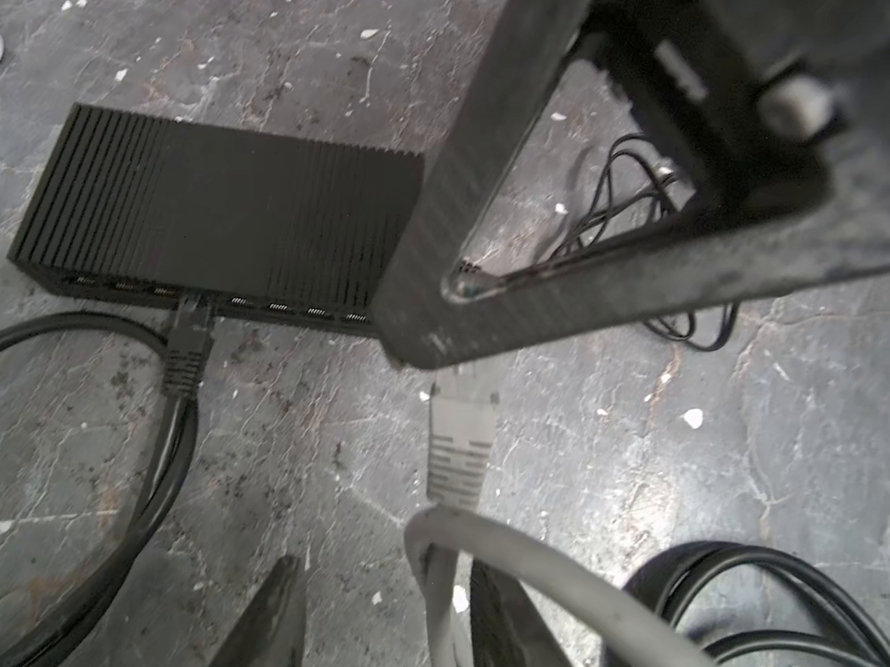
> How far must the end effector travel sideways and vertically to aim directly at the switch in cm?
6.0 centimetres left and 4.3 centimetres up
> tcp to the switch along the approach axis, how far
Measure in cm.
~11.0 centimetres
